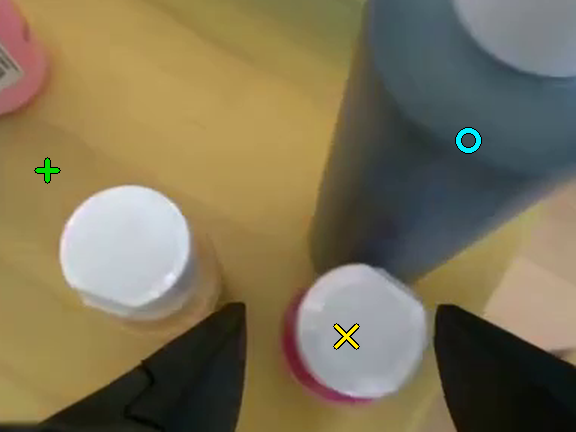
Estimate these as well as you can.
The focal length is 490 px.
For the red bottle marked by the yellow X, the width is 27 mm.
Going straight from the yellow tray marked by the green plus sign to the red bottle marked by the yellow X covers 169 mm.
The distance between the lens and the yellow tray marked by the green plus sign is 209 mm.
